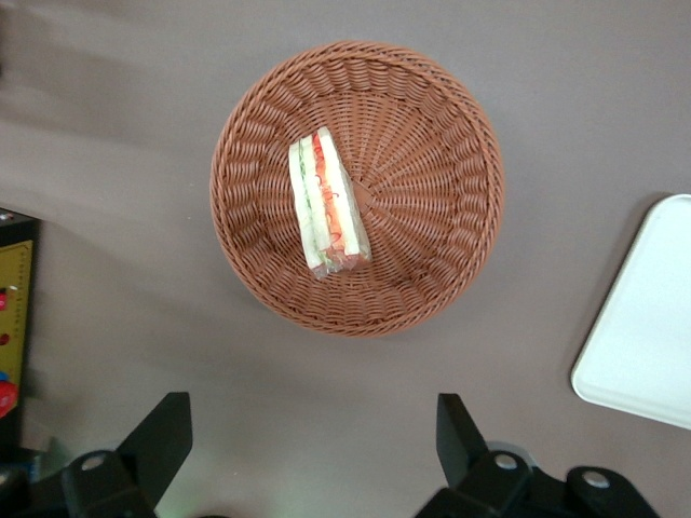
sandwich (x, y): column 326, row 206
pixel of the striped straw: Not in the image.
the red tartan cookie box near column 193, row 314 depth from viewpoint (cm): Not in the image.
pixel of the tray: column 648, row 325
